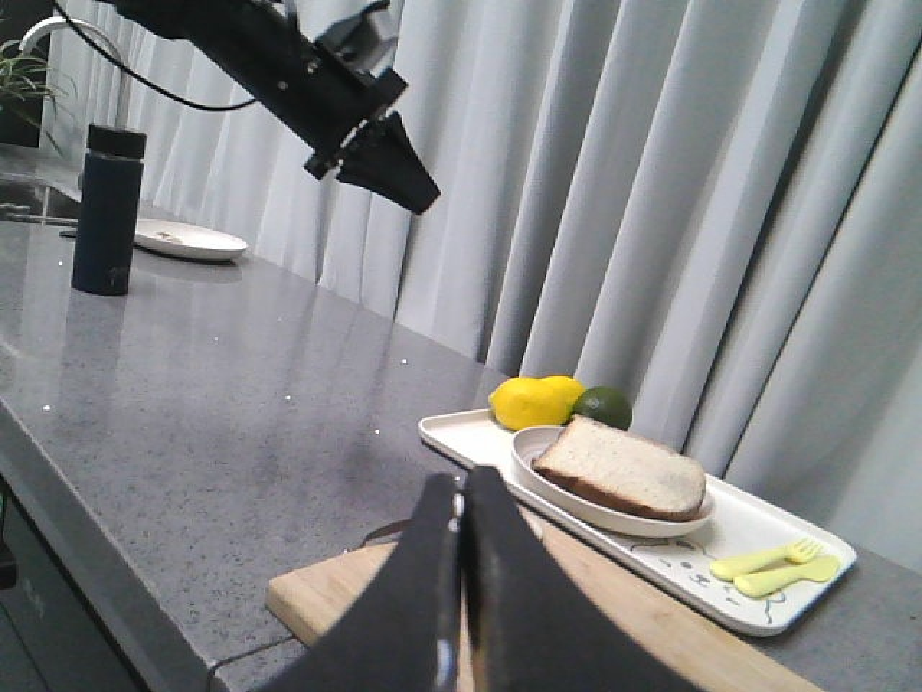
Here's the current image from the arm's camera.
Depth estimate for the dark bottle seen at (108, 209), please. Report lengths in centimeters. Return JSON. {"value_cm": 91.7}
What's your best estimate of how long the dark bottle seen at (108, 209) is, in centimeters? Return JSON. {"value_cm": 21.5}
